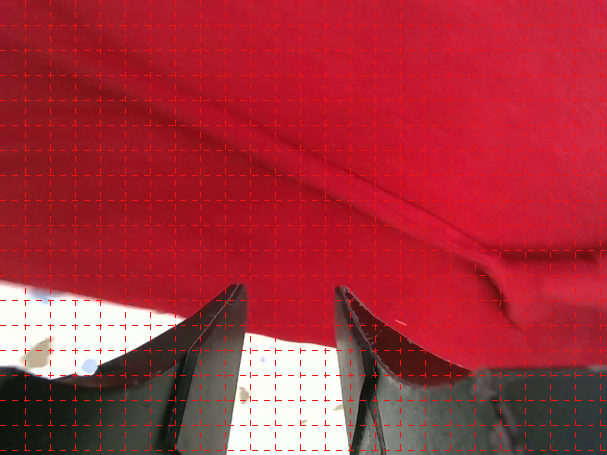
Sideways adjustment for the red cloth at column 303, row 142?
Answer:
0.6 cm right
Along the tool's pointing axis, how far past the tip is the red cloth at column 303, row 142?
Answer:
9.0 cm
